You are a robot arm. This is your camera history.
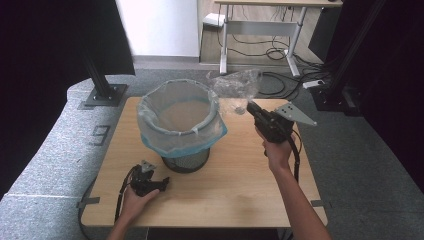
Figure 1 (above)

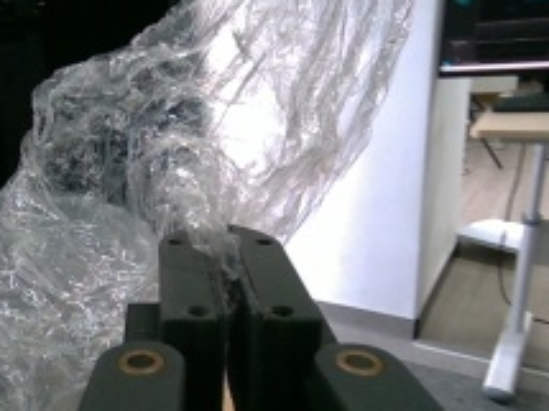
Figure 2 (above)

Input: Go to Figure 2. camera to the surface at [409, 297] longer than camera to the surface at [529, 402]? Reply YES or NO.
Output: YES
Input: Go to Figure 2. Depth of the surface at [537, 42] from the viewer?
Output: 1.56 m
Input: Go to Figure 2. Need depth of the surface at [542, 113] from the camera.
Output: 1.51 m
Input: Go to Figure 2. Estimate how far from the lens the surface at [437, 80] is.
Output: 1.66 m
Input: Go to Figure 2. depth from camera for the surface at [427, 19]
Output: 1.60 m
